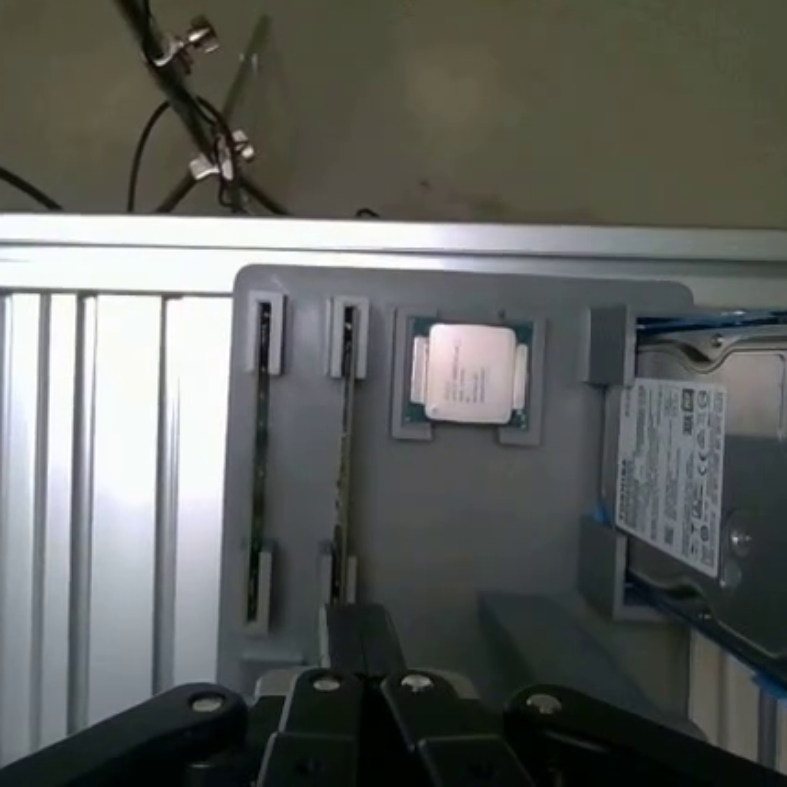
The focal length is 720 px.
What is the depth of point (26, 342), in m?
0.338
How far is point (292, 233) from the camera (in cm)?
33.6
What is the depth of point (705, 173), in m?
1.198
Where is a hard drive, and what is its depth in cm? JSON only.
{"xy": [747, 492], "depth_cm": 21.3}
